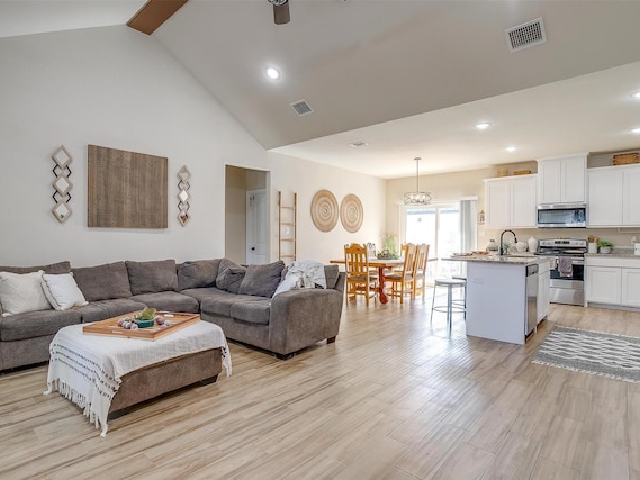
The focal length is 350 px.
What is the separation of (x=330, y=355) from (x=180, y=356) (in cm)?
155

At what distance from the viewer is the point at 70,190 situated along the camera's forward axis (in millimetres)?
4137

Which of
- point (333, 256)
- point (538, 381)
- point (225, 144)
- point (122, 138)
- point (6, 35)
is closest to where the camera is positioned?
point (538, 381)

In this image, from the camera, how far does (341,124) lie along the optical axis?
203 inches

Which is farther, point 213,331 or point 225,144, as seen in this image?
point 225,144

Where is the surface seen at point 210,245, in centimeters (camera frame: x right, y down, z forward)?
(-176, 9, 563)

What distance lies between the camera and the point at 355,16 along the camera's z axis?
3600mm

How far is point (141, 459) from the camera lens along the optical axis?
75.4 inches

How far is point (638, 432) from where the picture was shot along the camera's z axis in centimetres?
229

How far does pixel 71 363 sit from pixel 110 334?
317 millimetres

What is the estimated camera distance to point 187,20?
174 inches

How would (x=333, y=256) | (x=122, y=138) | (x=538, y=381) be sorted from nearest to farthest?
(x=538, y=381), (x=122, y=138), (x=333, y=256)

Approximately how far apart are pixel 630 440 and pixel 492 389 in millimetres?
843

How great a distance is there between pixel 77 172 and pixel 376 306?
15.8ft

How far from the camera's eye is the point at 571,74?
343 cm

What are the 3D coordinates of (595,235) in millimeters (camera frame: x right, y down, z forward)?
(5034, -82, 6605)

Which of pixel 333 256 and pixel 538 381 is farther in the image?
pixel 333 256

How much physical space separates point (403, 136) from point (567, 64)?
2.39 m

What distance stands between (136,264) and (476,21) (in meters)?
4.62

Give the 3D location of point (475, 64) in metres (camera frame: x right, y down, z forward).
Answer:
(1.59, -1.80, 3.68)

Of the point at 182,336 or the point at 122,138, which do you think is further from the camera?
the point at 122,138

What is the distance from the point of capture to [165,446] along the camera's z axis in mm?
2032

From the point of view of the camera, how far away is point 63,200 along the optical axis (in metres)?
4.07
